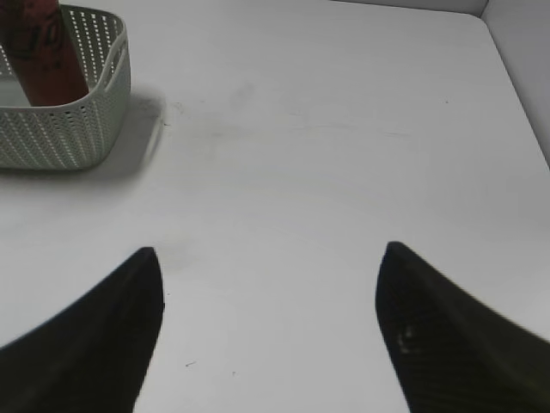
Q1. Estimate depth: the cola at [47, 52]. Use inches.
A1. about 13.2in

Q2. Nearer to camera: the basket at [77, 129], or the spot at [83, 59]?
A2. the basket at [77, 129]

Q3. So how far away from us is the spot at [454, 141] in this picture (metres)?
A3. about 0.442m

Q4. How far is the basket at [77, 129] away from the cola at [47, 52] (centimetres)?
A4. about 6.6cm

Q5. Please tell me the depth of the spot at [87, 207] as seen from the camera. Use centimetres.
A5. about 36.8cm

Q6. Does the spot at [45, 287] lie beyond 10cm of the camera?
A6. yes

